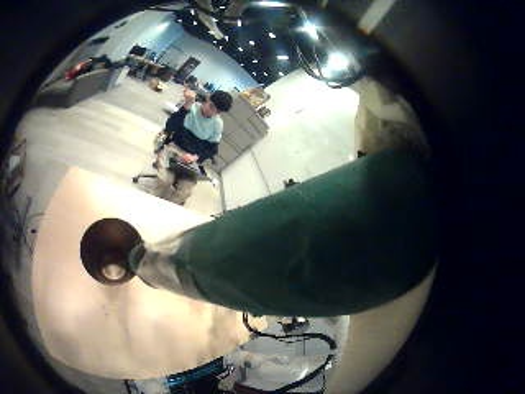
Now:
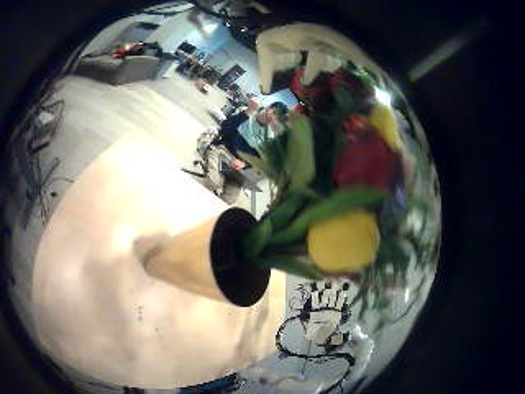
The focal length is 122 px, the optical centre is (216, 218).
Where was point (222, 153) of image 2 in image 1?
[172, 150]
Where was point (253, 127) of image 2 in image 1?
[199, 120]
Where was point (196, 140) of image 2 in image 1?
[152, 142]
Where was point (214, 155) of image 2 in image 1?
[164, 154]
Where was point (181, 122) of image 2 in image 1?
[135, 127]
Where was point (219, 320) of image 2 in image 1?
[178, 310]
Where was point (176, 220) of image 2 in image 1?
hidden
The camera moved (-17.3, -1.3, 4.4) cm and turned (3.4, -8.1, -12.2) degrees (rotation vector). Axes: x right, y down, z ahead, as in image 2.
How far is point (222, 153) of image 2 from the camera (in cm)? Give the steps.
In image 1: (172, 150)
Lens distortion: too large to triangulate
Depth by eye ≈ 99.5 cm
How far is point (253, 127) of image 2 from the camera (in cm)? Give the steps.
In image 1: (199, 120)
Lens distortion: too large to triangulate
Depth by eye ≈ 94.6 cm
